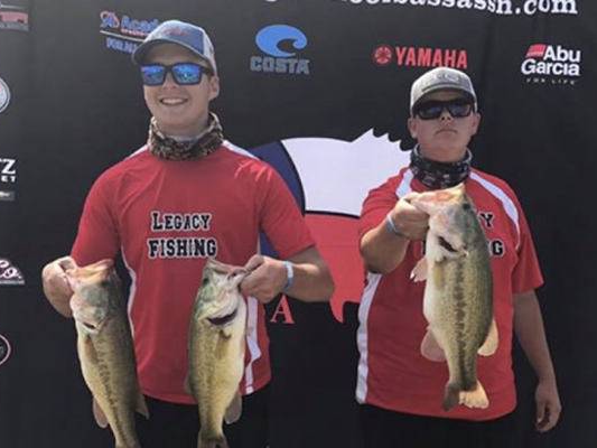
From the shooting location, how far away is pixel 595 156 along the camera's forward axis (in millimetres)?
3020

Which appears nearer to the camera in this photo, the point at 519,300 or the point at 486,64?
the point at 519,300

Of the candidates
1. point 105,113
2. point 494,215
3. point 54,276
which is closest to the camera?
point 54,276

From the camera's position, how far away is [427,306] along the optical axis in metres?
1.63

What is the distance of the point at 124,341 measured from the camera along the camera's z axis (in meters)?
1.59

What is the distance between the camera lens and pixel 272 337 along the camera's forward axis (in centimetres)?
303

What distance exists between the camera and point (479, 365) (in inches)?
78.1

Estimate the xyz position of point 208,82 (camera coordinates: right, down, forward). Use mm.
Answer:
(-299, -473, 1966)

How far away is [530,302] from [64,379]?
2276mm

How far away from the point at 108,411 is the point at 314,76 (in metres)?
1.92

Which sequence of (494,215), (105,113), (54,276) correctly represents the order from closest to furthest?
(54,276) < (494,215) < (105,113)

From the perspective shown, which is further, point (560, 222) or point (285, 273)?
point (560, 222)

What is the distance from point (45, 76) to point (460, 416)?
2.43m

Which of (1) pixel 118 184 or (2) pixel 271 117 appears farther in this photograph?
(2) pixel 271 117

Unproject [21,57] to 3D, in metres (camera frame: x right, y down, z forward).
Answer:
(-1.35, -0.81, 2.88)

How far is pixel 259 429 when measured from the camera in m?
2.05

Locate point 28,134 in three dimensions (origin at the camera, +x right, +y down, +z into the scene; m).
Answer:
(-1.33, -0.44, 2.90)

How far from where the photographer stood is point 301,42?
293cm

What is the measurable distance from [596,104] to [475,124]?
1.33 m

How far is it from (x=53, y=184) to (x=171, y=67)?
1.36m

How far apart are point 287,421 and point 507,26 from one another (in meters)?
2.31

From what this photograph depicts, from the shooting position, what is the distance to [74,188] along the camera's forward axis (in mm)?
2955

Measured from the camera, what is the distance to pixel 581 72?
2985 millimetres
